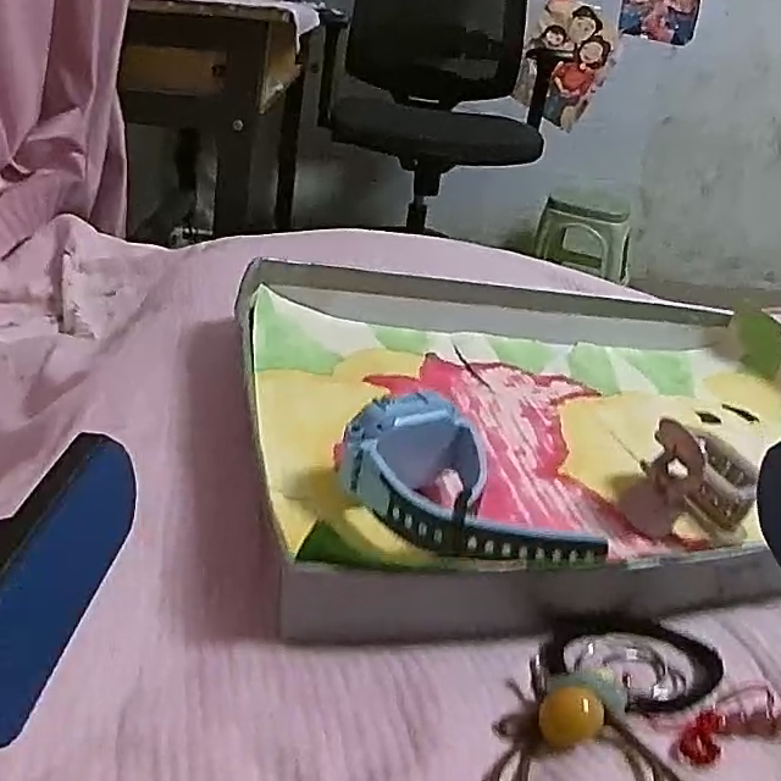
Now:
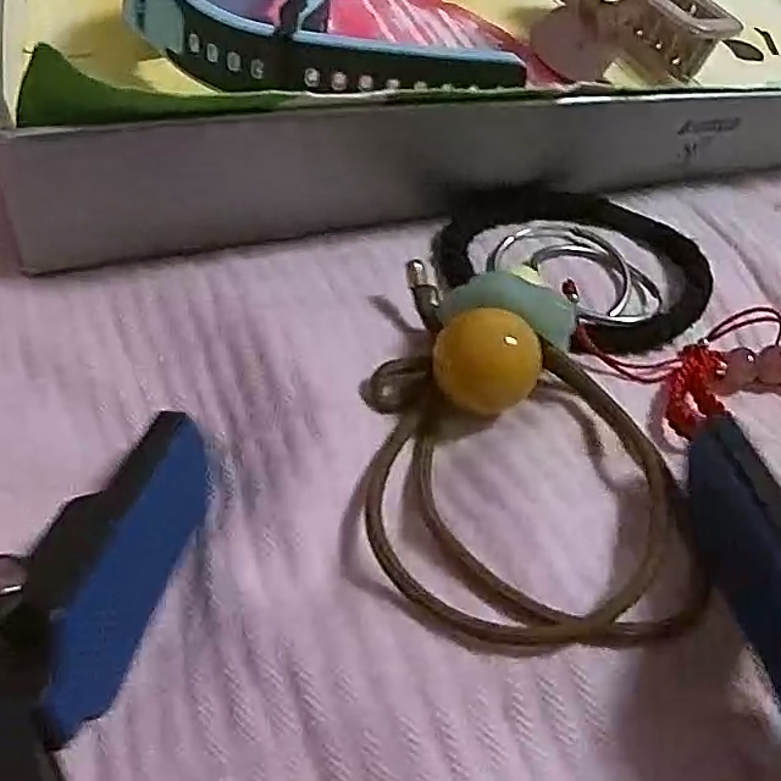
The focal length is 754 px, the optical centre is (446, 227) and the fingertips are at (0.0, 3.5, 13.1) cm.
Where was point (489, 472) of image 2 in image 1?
[563, 775]
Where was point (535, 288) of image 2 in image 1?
[603, 680]
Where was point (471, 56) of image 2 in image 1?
[575, 529]
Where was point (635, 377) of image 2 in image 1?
[663, 730]
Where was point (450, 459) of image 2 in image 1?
[541, 767]
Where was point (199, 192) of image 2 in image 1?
[399, 610]
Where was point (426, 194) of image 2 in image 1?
[539, 618]
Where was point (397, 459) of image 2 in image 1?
[510, 763]
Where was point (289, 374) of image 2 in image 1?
[448, 717]
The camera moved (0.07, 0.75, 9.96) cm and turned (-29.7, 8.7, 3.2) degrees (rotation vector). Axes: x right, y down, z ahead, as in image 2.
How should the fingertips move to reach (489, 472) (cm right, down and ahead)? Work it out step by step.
Match in image 1: (563, 775)
Lens distortion: too large to triangulate
Depth ≈ 11.4 cm
Right of the camera ≈ 0.7 cm
Down from the camera ≈ 3.9 cm
From the fingertips = (right, down, depth) - fingertips = (0.7, 3.9, 11.4) - (0.0, 3.5, 13.1) = (0.7, 0.4, -1.7) cm
Between the fingers? yes
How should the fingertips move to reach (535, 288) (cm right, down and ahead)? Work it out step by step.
Match in image 1: (603, 680)
Lens distortion: too large to triangulate
Depth ≈ 13.3 cm
Right of the camera = (x - centre x) · depth / focal length = (535 - 446) · 13.3 / 754 = 1.6 cm
Down from the camera = (y - centre y) · depth / focal length = (288 - 227) · 13.3 / 754 = 1.1 cm
From the fingertips = (right, down, depth) - fingertips = (1.6, 1.1, 13.3) - (0.0, 3.5, 13.1) = (1.6, -2.4, 0.2) cm
Between the fingers? no
